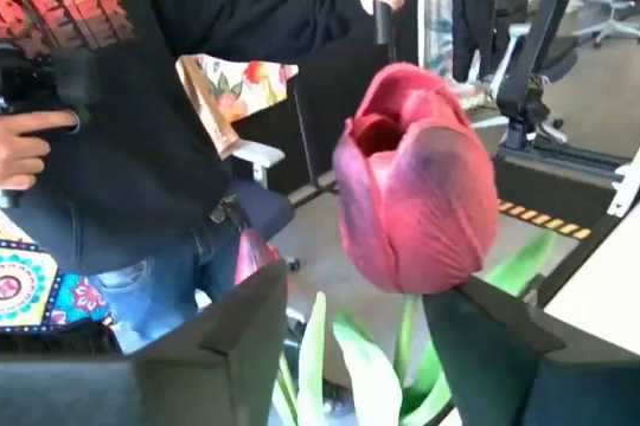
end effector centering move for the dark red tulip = Right 9mm, up 34mm.
